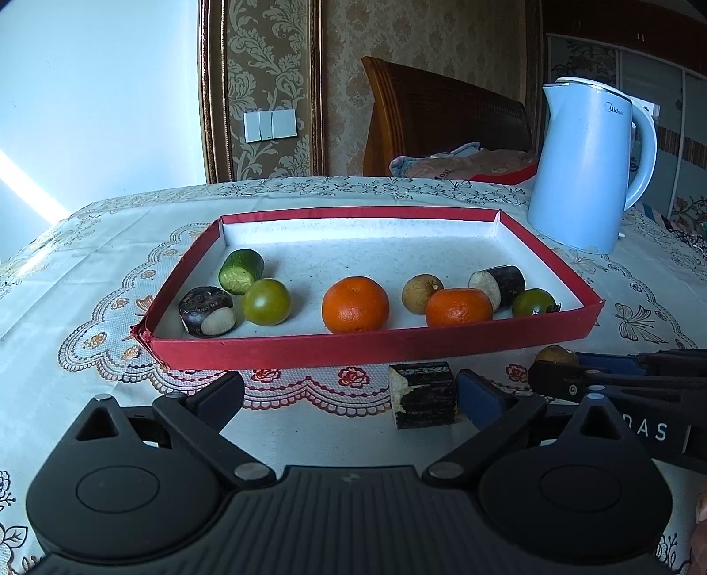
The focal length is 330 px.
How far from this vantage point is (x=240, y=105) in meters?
0.786

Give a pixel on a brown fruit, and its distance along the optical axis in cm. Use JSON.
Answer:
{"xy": [420, 288], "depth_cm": 22.7}

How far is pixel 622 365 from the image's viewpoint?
14.1cm

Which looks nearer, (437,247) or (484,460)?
(484,460)

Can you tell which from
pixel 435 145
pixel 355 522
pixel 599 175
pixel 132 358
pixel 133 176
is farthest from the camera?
pixel 435 145

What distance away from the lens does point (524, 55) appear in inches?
74.19

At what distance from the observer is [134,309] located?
0.805 feet

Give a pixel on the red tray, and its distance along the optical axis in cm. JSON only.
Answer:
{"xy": [371, 343], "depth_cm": 18.5}

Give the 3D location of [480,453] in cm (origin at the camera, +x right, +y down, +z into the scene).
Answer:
(2.9, 3.5, 6.4)

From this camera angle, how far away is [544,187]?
387mm

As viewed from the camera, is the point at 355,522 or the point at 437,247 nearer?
the point at 355,522

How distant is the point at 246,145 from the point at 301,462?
92.3 cm

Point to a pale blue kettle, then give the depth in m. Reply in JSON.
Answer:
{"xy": [583, 172], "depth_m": 0.329}

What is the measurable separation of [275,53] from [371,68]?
42.1cm

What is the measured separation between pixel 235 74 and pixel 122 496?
98.3 cm

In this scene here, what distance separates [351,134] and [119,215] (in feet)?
3.061

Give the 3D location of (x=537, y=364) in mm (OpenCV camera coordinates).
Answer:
(106, 39, 162)

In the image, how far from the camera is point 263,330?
225mm

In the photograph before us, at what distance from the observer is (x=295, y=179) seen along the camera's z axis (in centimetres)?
59.9

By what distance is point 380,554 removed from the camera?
0.038 meters
